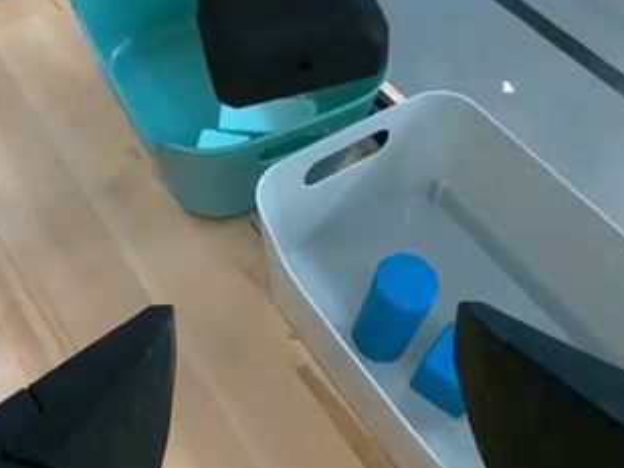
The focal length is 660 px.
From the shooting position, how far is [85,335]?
1.151ft

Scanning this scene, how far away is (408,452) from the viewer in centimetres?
29.9

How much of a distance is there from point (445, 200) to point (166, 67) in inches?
8.84

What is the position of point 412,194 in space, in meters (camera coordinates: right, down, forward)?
(0.064, -0.025, 0.425)

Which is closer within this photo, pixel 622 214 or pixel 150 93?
pixel 150 93

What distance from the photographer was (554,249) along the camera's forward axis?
0.360 m

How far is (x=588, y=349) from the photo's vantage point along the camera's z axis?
1.219 feet

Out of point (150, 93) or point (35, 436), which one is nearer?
point (35, 436)

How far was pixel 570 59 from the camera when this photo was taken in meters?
1.884

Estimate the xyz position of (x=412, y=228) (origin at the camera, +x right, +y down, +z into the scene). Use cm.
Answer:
(6.2, -0.3, 41.3)

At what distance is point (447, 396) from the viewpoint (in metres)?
0.338

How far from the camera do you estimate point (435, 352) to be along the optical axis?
1.103 ft

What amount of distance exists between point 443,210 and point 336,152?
0.331 feet

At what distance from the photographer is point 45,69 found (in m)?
0.464

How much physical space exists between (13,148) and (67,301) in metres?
0.127

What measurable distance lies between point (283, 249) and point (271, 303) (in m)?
0.032

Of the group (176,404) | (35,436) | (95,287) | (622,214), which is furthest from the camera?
(622,214)

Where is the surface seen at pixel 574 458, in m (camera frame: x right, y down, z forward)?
(0.029, 0.025, 0.076)

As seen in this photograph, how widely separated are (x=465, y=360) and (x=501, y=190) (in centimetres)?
28.5

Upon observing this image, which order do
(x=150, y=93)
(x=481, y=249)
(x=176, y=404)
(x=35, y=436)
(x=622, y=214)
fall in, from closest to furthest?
(x=35, y=436) < (x=176, y=404) < (x=481, y=249) < (x=150, y=93) < (x=622, y=214)

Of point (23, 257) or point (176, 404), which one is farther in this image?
point (23, 257)

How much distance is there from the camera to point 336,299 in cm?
38.0

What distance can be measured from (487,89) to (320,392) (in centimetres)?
157.3
